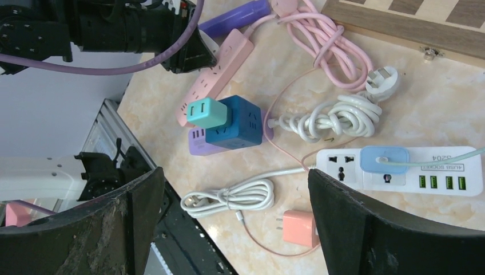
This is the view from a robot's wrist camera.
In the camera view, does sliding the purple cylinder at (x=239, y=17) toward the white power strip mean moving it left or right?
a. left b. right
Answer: b. right
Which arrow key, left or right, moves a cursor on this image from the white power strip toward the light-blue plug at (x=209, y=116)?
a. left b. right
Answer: a. left
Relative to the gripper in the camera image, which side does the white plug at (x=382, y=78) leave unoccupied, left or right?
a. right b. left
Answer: b. left
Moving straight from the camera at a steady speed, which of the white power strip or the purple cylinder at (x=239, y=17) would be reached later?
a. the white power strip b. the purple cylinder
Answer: b. the purple cylinder
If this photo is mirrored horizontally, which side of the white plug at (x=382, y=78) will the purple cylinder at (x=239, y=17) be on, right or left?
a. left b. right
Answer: b. right
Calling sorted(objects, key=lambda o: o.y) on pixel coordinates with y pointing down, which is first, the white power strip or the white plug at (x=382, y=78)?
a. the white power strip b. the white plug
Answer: b. the white plug
